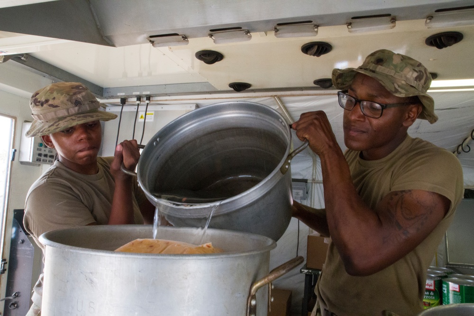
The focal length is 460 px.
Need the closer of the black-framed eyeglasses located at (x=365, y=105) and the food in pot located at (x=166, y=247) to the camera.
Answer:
the food in pot
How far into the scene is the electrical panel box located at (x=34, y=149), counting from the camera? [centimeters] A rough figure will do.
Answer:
~238 centimeters
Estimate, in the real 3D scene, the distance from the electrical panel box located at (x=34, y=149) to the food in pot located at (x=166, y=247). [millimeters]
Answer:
~1735 millimeters
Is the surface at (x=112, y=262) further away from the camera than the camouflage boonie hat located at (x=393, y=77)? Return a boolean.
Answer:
false
